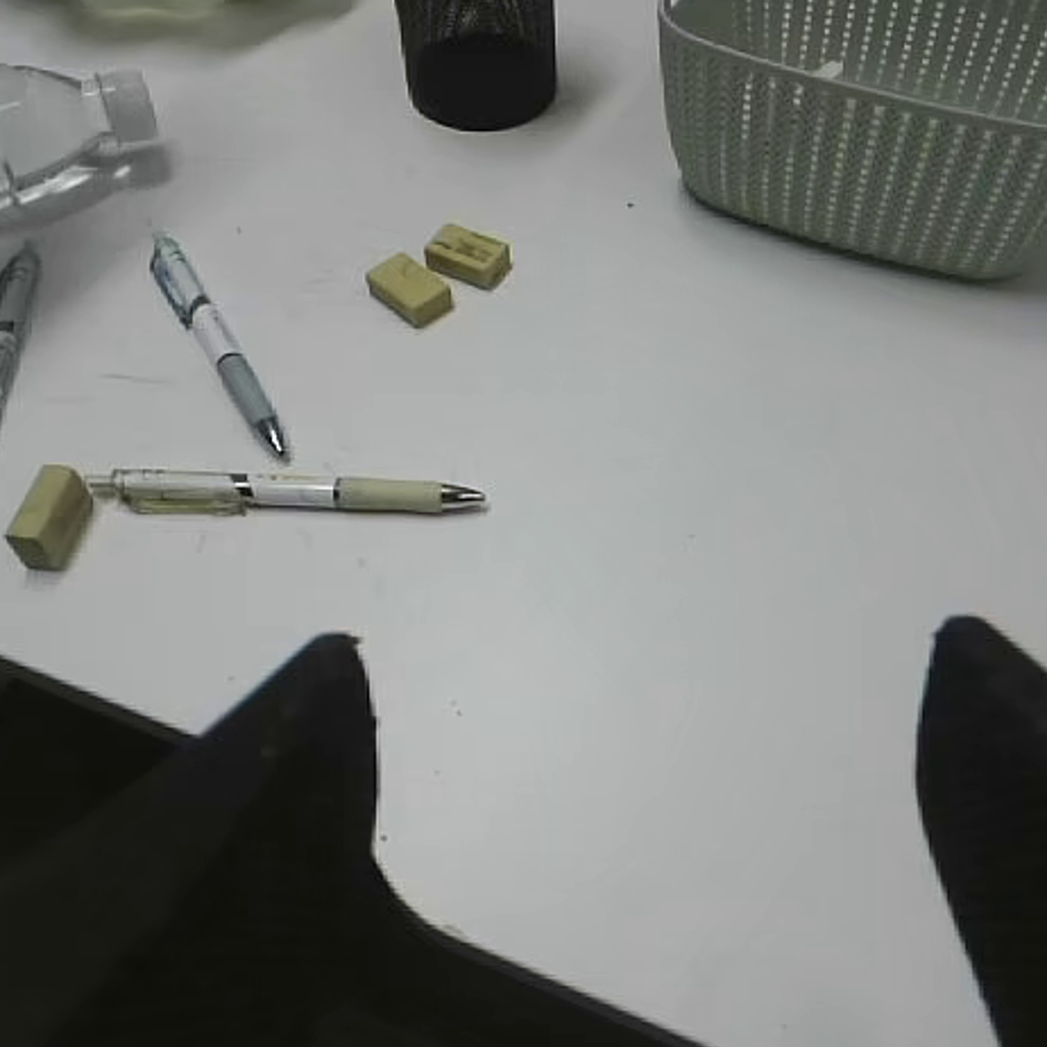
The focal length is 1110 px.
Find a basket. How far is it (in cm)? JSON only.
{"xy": [903, 118], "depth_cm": 44.8}
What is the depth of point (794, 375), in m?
0.471
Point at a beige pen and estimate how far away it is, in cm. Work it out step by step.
Pixel: (152, 492)
Opposite edges: (91, 491), (474, 491)
Size in the image = 474 - 91 = 383 px
True size ~ 14.2 cm
Distance = focal length * true size / size in the image = 1110 * 14.2 / 383 = 41.2 cm
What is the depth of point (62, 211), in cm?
51.5
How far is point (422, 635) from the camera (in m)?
0.387
